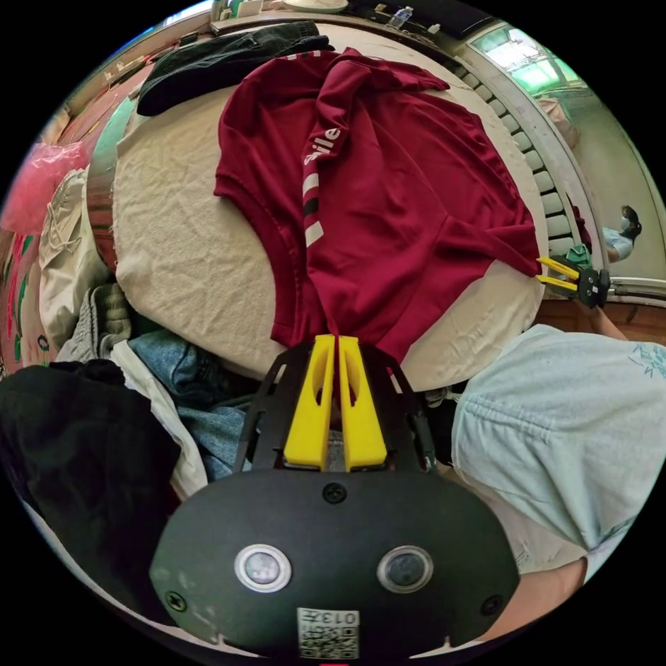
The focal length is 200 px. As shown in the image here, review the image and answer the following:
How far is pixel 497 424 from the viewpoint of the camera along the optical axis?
0.222m

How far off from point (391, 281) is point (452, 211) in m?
0.189

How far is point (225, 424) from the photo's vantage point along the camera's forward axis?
18.5 cm

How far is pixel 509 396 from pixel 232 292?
410 millimetres

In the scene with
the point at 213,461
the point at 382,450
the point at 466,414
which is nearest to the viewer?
the point at 382,450

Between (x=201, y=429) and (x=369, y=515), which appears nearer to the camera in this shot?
(x=369, y=515)

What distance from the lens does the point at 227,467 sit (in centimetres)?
17.0

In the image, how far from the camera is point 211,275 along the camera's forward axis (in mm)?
184

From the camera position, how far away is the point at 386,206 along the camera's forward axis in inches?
8.53

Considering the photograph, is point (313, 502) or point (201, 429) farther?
point (201, 429)

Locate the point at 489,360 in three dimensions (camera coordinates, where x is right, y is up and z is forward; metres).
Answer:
(0.305, -0.051, 0.314)

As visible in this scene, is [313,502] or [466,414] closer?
[313,502]

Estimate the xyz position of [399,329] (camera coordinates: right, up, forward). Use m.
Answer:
(0.078, 0.004, 0.228)

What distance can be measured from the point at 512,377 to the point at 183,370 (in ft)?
1.528

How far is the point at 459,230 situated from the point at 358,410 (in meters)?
0.304

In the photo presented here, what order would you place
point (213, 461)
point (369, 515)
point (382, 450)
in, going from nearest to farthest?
point (369, 515) < point (382, 450) < point (213, 461)

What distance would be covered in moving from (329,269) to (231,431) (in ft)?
0.672

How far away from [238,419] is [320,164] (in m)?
0.312

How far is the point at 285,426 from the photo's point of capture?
2.72 inches

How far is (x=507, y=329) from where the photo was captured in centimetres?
32.2

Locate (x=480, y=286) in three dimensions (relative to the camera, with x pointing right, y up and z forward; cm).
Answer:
(25.9, 8.4, 28.8)

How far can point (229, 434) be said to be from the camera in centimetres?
18.5

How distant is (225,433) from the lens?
0.185m
